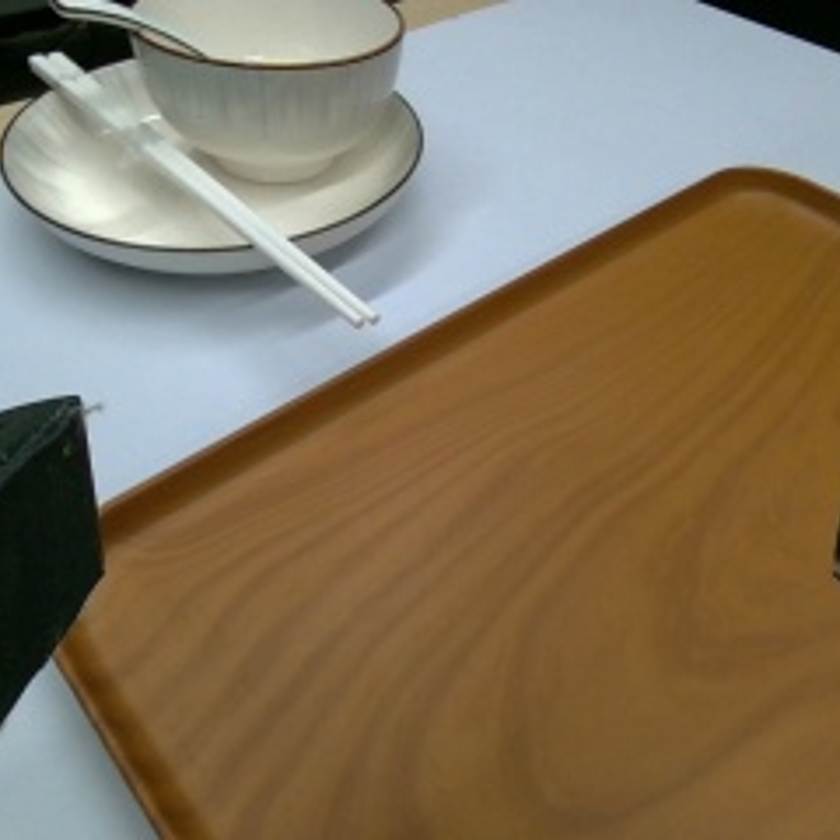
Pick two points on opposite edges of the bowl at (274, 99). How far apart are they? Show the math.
Actual size ≈ 9.9 cm
Opposite edges: (148, 91), (390, 91)
Size in pixels = 390 - 148 = 242 px
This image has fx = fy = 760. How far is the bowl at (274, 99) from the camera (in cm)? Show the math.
Depth = focal length · actual size / size in pixels = 760 · 9.9 / 242 = 31.1 cm
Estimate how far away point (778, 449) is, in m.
0.261
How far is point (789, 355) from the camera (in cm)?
29.5
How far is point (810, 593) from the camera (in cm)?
22.3
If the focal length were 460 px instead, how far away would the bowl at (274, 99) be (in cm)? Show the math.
Depth = focal length · actual size / size in pixels = 460 · 9.9 / 242 = 18.8 cm
